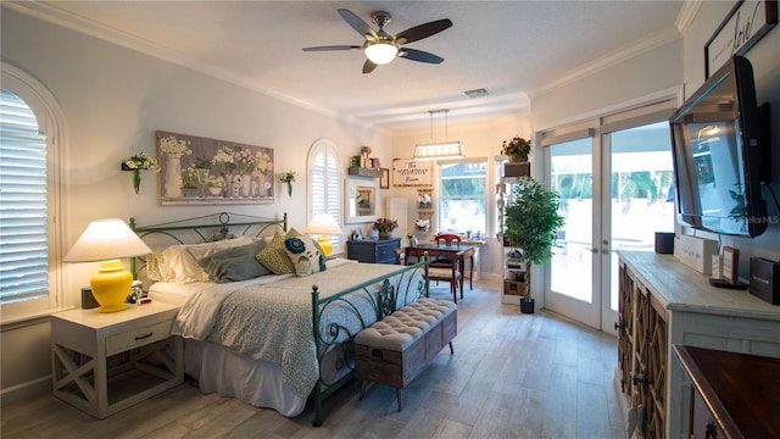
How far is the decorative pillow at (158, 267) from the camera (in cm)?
335.2
